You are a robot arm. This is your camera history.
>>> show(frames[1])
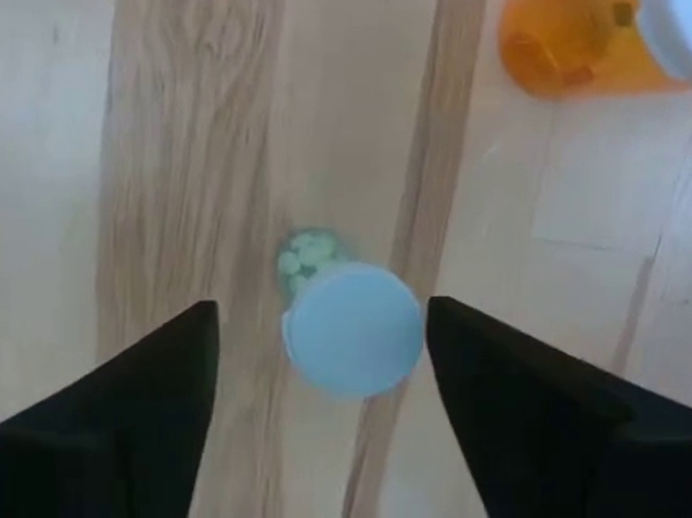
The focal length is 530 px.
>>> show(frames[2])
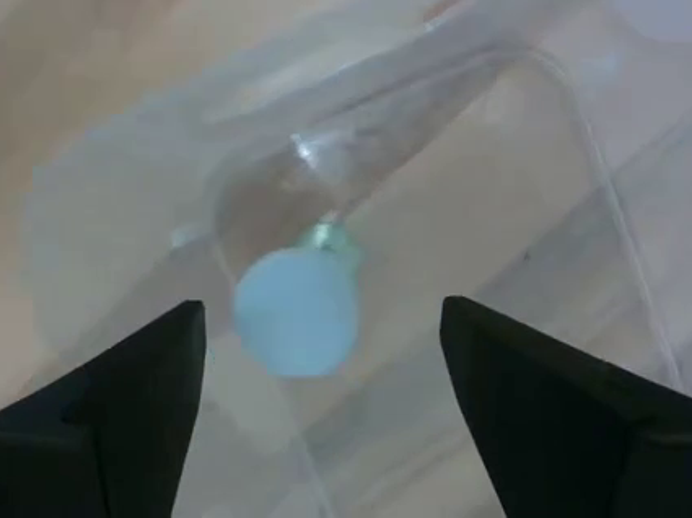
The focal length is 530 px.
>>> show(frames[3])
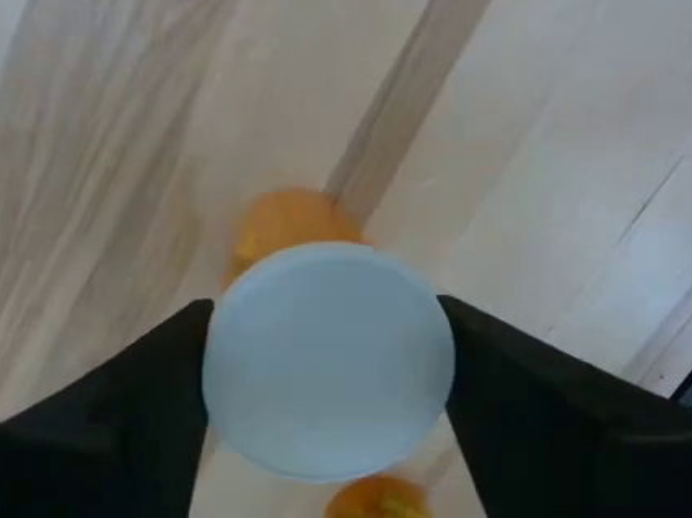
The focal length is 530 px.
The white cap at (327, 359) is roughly 0.04 metres across.
